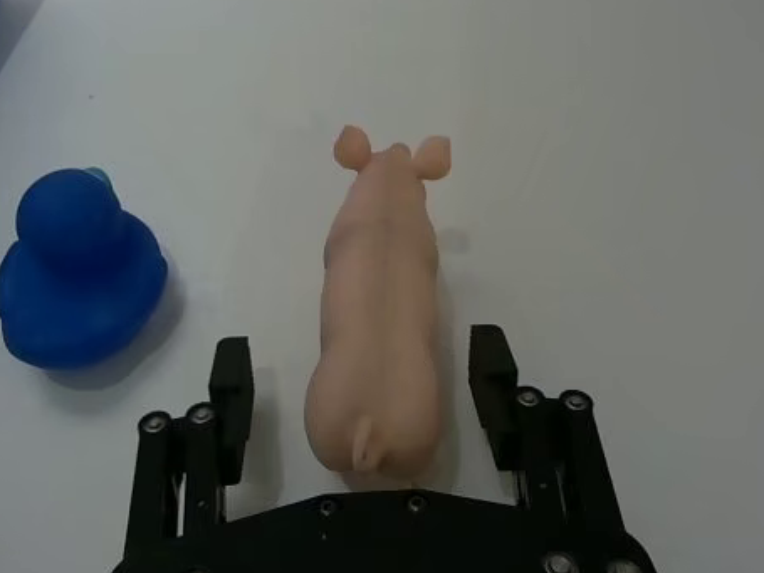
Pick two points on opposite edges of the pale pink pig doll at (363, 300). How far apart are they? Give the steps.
Real span ≈ 2.7 cm
Edge pixels: (323, 296), (436, 309)
Span in the image = √((436 - 323)² + (309 - 296)²) = 114 px
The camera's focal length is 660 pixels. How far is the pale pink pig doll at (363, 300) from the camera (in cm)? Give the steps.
Distance from the camera = focal length × real span / span in the image = 660 × 2.7 / 114 = 15.6 cm
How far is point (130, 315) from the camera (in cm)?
17.5
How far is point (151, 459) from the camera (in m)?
0.137
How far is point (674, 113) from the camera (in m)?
0.239
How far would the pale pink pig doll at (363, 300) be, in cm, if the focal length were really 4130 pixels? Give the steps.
Distance from the camera = focal length × real span / span in the image = 4130 × 2.7 / 114 = 97.8 cm
